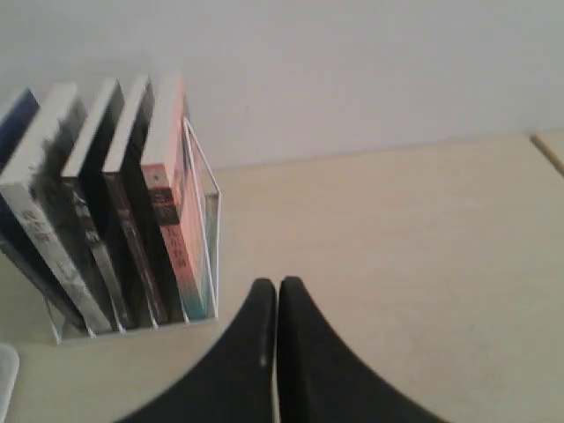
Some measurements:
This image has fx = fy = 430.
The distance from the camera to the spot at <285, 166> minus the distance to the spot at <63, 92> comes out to twenty-two centimetres.
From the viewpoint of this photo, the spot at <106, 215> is thirty-five centimetres away.
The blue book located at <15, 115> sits thirty-nine centimetres from the camera.
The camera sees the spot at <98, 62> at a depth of fifty centimetres.
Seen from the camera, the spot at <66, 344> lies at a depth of forty-three centimetres.
